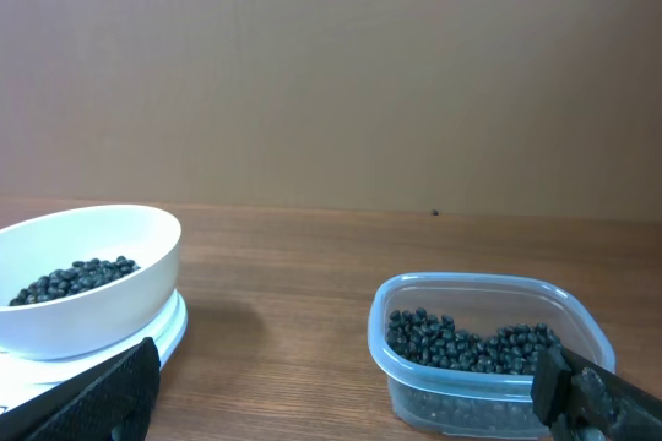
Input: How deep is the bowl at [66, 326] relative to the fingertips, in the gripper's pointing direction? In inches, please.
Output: 5.5
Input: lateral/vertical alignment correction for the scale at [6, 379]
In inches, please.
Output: 10.1 left / 6.1 down
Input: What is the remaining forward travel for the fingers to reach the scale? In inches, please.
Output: 5.6
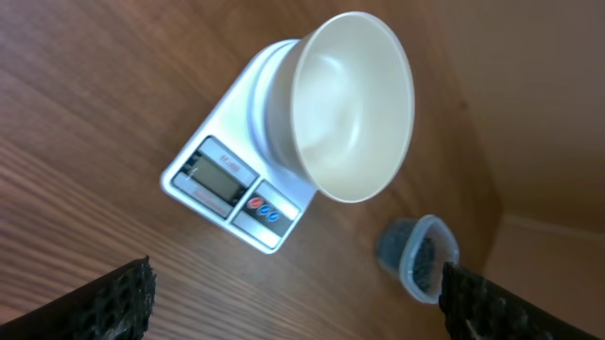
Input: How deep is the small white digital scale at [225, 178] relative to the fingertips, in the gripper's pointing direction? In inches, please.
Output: 7.3
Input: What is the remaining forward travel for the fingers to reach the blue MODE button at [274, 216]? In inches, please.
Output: 8.1
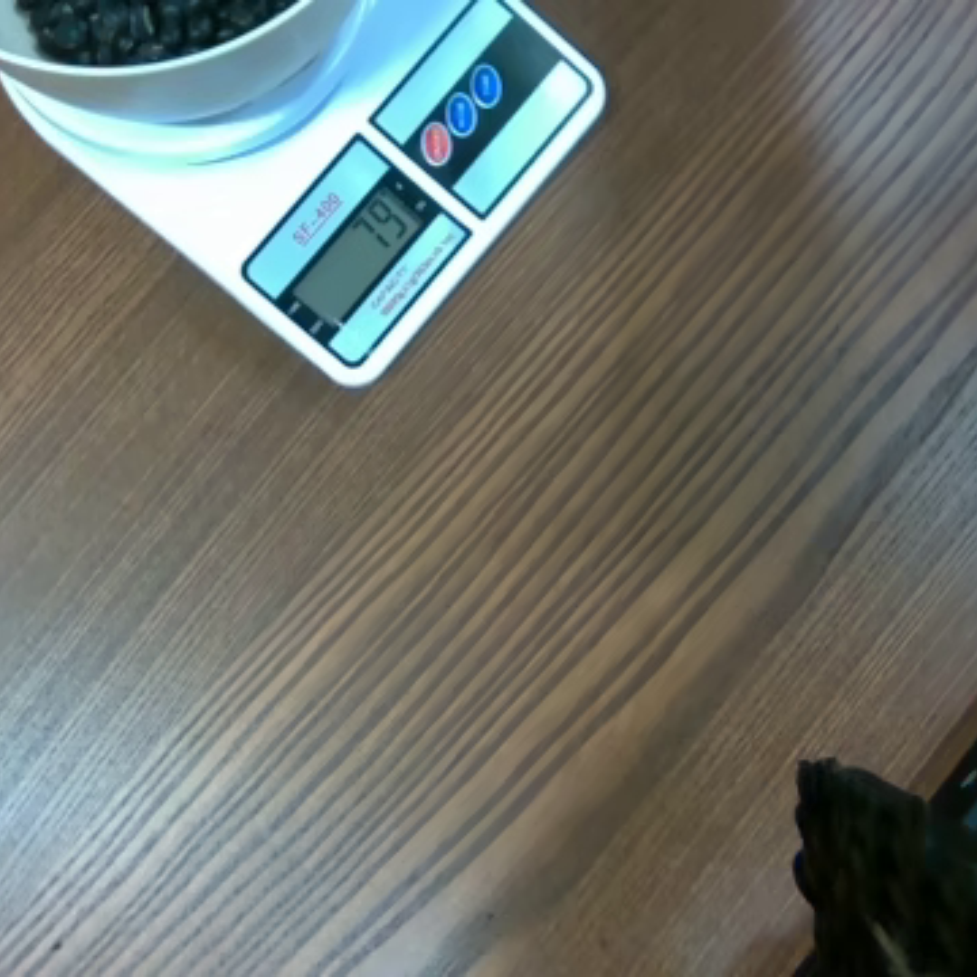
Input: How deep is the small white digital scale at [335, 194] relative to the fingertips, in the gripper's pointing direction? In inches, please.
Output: 10.3
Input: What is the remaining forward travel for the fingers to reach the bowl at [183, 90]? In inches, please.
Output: 8.3
